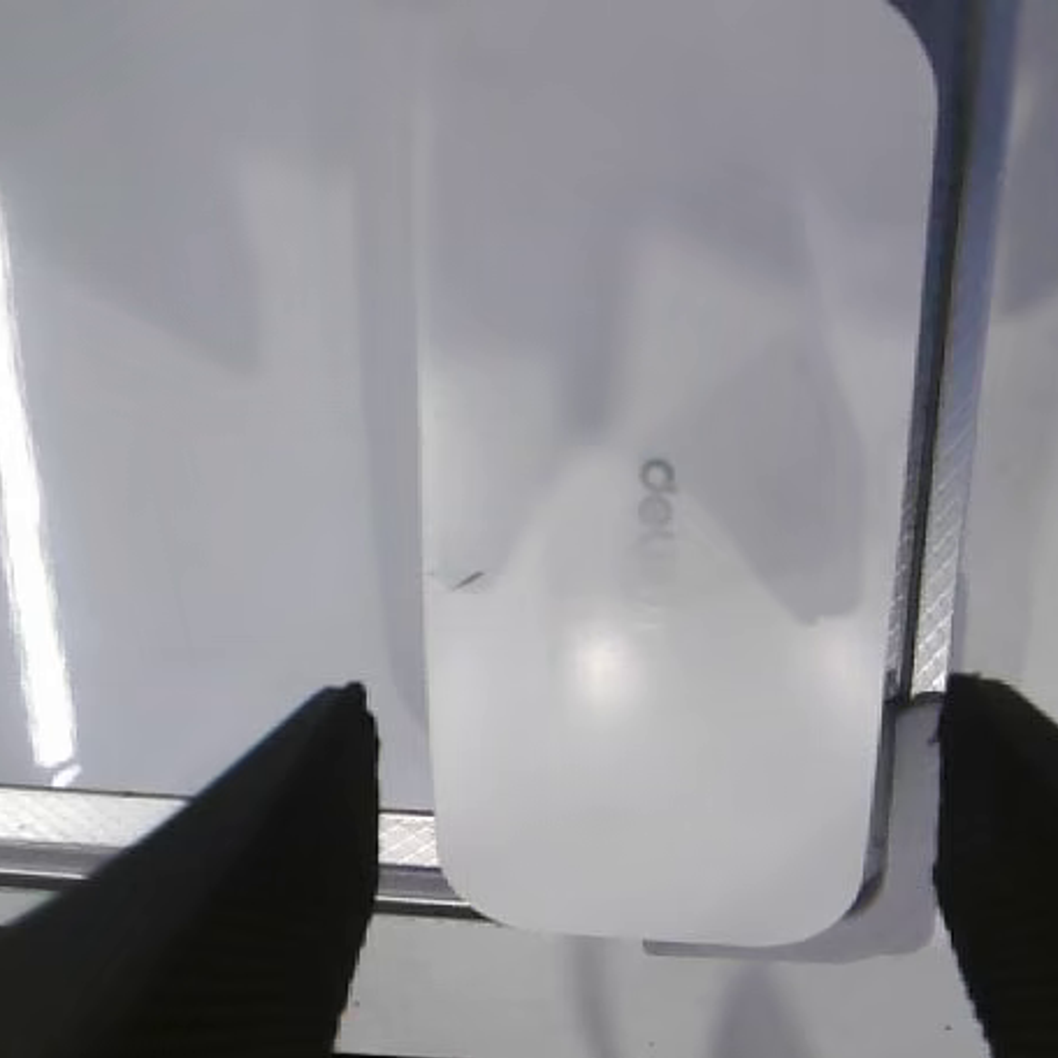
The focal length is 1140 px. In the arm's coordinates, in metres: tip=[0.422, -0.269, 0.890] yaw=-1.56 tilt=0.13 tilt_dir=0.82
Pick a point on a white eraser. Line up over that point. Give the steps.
White eraser: pixel (662, 453)
Where the gripper would land: (666, 635)
Error right in the picture ≈ -0.001 m
Error up in the picture ≈ 0.024 m
Picture right, in the arm's axes = (cos(yaw), sin(yaw)) = (cos(-1.56), sin(-1.56)) = (0.011, -1.000)
Picture up, in the arm's axes = (-sin(yaw), cos(yaw)) = (1.000, 0.011)
Move = error right × picture right + error up × picture up = -0.001 × (0.011, -1.000) + 0.024 × (1.000, 0.011) = (0.024, 0.001) m
Goal = tip + move = (0.422, -0.269) + (0.024, 0.001) = (0.446, -0.268) m
Distance to move = √(0.024² + 0.001²) = 0.024 m
Lined up to begin with (within 0.02 m)? 0.024 ≥ 0.02, so no
